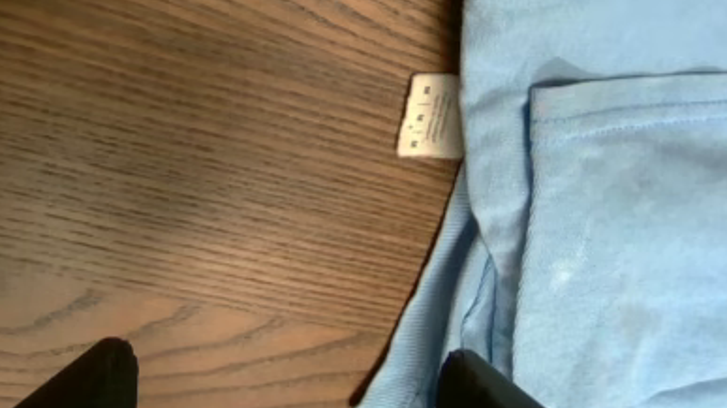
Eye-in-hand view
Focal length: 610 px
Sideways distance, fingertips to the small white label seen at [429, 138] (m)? Right: 0.043 meters
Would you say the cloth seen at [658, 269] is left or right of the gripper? Right
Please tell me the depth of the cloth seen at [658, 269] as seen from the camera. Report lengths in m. 0.197 meters
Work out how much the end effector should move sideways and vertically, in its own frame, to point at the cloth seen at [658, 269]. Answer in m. Right: 0.120 meters / down: 0.048 meters
